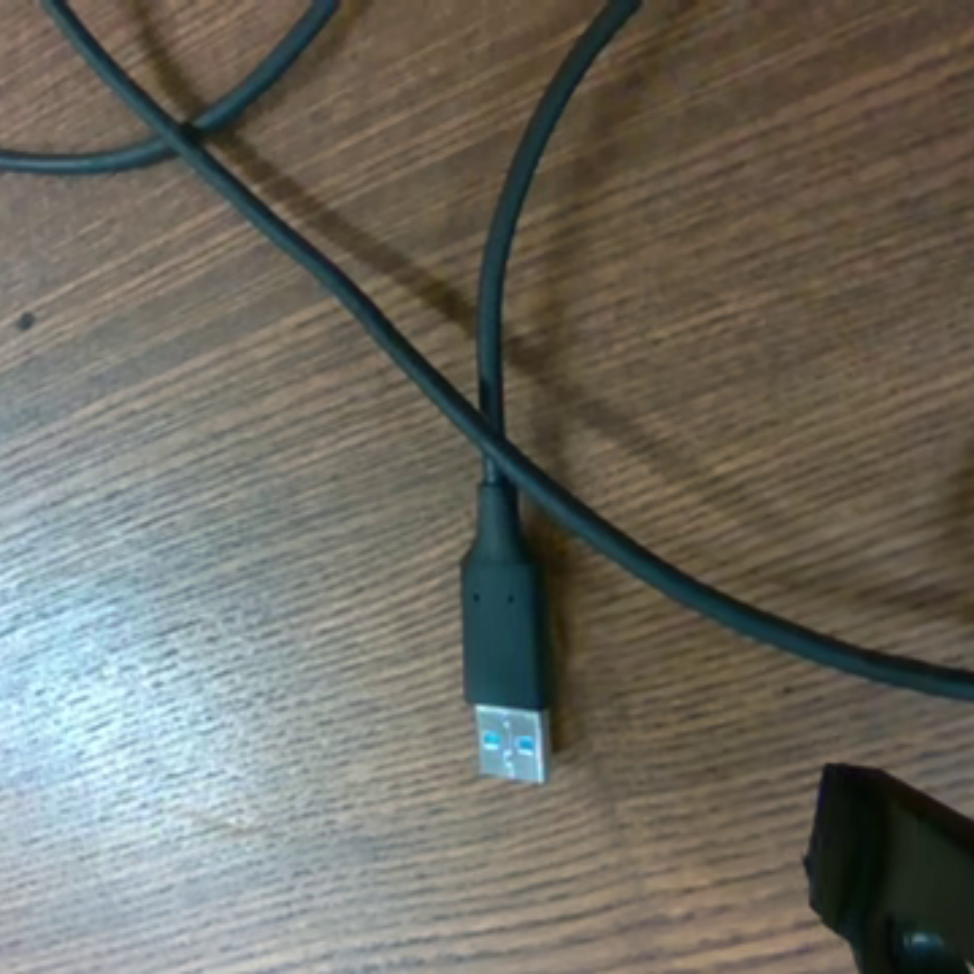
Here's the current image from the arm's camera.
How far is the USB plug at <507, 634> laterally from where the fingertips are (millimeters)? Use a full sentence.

For the fingers to line up with the USB plug at <507, 634>, the hand should shift 15 millimeters right.

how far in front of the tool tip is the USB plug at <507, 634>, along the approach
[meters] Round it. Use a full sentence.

Depth-wise, along the approach, the USB plug at <507, 634> lies in front of the fingers by 0.05 meters.

